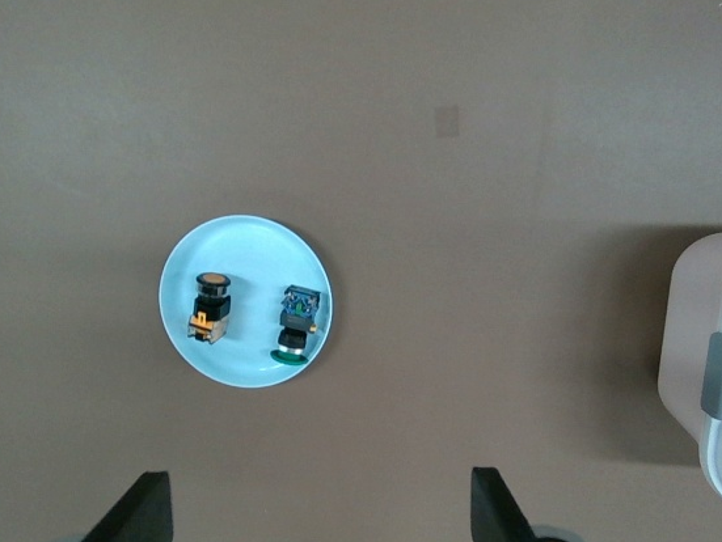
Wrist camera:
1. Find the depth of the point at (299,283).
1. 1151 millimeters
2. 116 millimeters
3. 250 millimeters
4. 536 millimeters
4
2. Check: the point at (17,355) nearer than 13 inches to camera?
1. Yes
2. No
2
